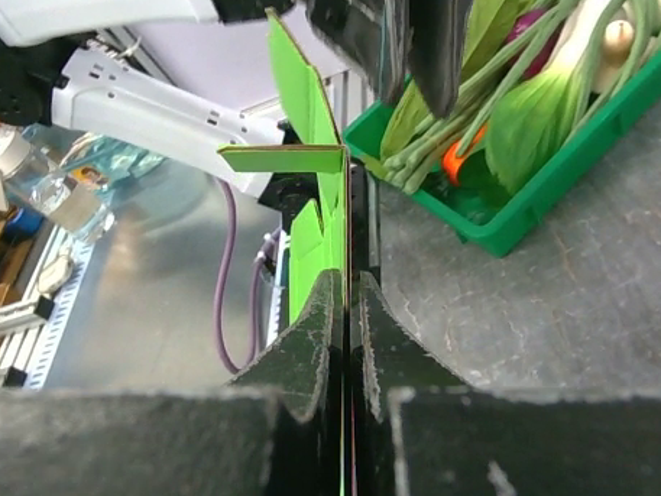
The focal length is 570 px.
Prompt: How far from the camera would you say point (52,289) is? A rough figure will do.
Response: 846 mm

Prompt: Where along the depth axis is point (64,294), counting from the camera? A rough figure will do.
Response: 837 mm

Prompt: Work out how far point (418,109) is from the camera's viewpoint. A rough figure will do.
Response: 610 mm

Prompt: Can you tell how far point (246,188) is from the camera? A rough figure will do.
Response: 531 mm

